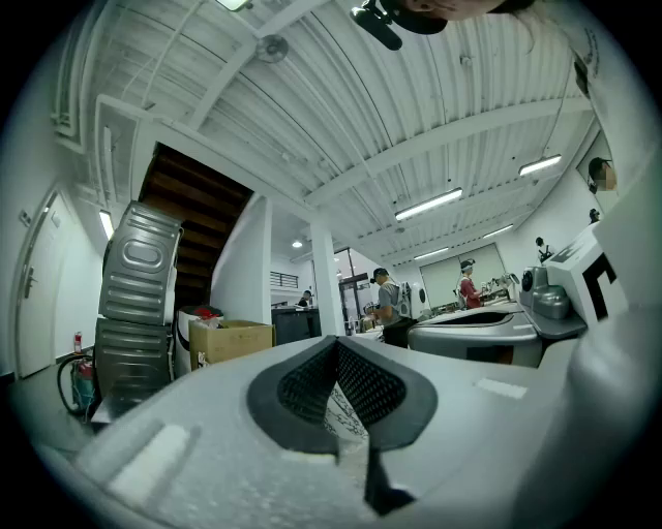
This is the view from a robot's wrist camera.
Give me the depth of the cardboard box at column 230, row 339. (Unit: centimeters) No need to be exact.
About 84 cm from the camera.

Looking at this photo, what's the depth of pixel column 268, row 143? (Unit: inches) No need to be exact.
It's roughly 53 in from the lens.

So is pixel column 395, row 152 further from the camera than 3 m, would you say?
No

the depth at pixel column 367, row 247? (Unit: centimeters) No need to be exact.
Roughly 407 cm.

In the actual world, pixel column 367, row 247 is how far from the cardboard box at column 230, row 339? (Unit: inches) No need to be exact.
I get 146 in.

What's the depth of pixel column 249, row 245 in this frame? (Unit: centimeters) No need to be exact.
Around 175 cm.

